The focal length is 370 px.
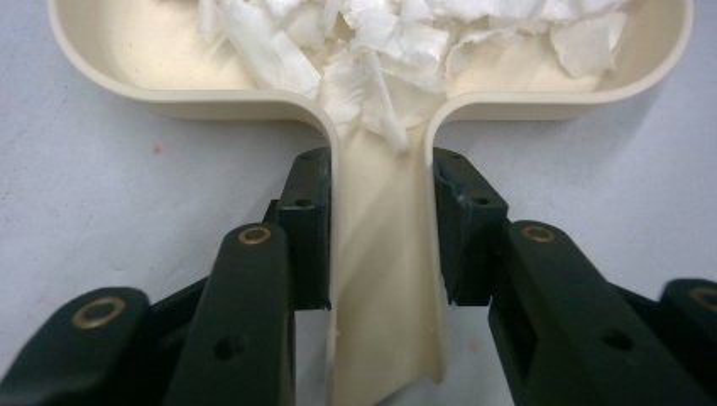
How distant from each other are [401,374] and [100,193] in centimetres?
10.3

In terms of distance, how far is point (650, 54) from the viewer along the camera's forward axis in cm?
9.8

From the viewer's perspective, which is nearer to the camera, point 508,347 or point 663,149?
point 508,347

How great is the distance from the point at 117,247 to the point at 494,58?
12.6cm

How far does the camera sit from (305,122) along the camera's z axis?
10.6 centimetres

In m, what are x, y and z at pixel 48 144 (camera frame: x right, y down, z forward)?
(-0.096, -0.018, 0.113)

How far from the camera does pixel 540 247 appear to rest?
0.063m

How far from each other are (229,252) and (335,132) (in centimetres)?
4.1

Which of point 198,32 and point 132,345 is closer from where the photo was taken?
point 132,345

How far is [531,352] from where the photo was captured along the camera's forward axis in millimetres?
62

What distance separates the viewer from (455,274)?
7.5 centimetres

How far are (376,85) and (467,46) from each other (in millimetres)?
31

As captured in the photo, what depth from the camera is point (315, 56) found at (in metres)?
0.106

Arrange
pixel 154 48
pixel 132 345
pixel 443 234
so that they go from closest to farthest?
pixel 132 345
pixel 443 234
pixel 154 48

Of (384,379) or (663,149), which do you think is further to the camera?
(663,149)

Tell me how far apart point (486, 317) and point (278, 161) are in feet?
0.259

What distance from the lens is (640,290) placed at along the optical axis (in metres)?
0.113

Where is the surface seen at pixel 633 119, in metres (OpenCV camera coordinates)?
(0.091, -0.027, 0.119)

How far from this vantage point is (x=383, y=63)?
10.1cm

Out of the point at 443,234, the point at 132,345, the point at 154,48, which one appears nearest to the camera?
the point at 132,345

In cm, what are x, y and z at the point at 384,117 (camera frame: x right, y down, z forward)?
(0.8, -2.3, 9.9)

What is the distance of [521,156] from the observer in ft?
0.381
